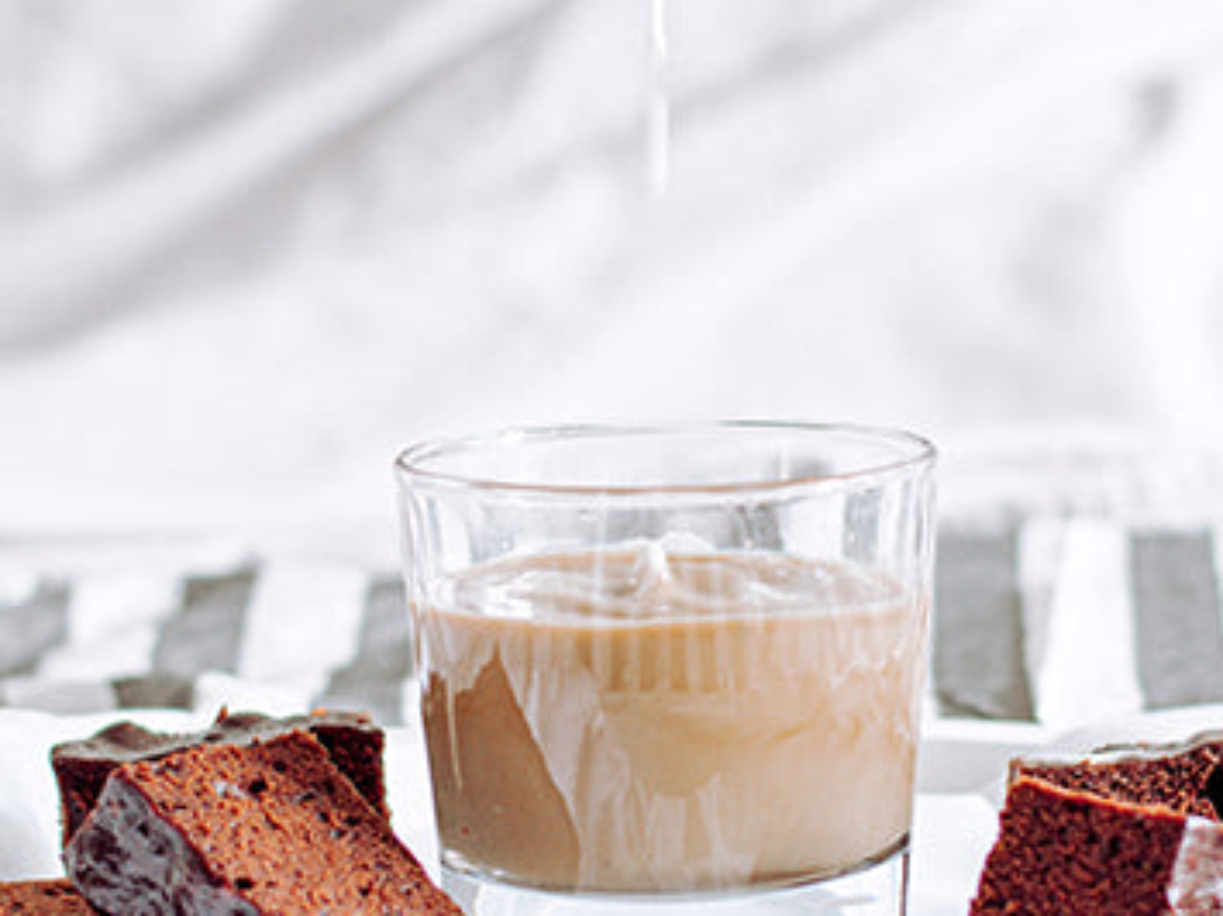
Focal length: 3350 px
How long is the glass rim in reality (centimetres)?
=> Looks like 8.4 cm.
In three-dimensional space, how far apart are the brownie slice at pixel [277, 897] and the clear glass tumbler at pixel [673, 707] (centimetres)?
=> Roughly 6.5 cm in a straight line.
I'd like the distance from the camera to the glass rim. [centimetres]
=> Its depth is about 48.6 cm.
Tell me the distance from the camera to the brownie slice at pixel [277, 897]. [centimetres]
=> Approximately 48.3 cm.
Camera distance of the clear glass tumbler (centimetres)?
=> Its depth is about 49.7 cm.
